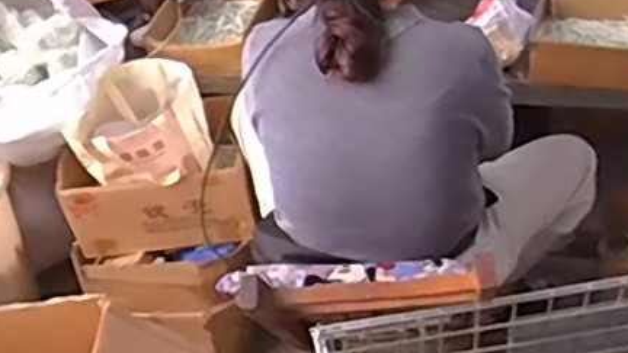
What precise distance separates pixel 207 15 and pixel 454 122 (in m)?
0.87

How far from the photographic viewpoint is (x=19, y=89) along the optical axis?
1631mm

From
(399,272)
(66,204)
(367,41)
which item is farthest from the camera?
(66,204)

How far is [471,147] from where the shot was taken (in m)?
1.23

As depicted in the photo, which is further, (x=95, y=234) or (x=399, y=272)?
(x=95, y=234)

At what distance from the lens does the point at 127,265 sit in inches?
68.45

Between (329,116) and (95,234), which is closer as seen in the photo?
(329,116)

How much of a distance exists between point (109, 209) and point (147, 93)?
0.24m

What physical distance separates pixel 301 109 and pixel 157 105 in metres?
0.59

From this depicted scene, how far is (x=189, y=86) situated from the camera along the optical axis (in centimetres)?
164.8

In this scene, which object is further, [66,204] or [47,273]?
[47,273]

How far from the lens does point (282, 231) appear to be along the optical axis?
135.5 cm

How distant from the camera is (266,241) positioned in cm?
136.4

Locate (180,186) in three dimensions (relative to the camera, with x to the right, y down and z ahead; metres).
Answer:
(-0.255, 0.019, 1.637)

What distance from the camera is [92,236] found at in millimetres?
1723

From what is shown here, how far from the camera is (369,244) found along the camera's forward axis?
49.15 inches

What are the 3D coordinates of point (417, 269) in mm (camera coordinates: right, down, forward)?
(152, 135, 1241)

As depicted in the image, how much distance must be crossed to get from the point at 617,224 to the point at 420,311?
0.75 m

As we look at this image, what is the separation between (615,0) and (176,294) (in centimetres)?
105.0

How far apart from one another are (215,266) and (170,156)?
0.25 metres

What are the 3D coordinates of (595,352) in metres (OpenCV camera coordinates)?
(0.405, 0.253, 1.226)

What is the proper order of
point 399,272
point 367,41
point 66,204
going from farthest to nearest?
point 66,204 > point 399,272 > point 367,41

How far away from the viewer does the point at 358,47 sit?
1134mm
